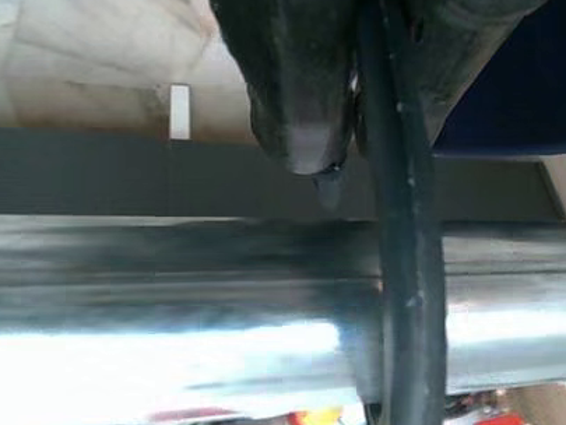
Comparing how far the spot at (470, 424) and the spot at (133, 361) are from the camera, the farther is the spot at (470, 424).
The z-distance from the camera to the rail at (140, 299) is 8.1 cm.
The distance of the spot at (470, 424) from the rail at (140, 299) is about 131.7 cm.
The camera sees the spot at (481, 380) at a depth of 9.6 cm.
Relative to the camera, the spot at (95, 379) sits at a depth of 7.9 cm.
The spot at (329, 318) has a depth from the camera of 8.4 cm.
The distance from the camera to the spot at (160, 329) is 8.0 cm.
